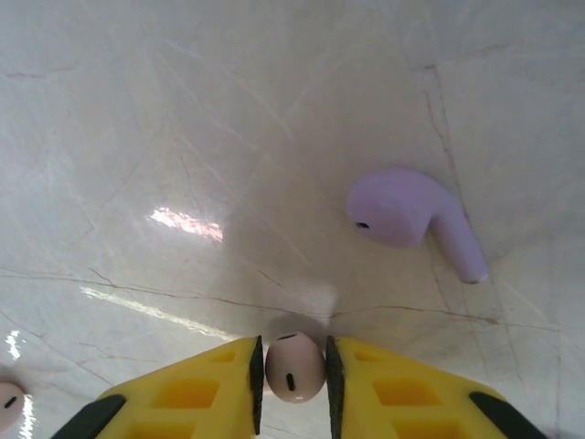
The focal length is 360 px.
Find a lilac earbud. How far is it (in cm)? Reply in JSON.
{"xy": [411, 215], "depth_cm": 6.4}
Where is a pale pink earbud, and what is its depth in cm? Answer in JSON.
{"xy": [293, 358], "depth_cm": 8.7}
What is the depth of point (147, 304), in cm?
9.8
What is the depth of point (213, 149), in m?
0.075
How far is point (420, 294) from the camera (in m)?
0.082
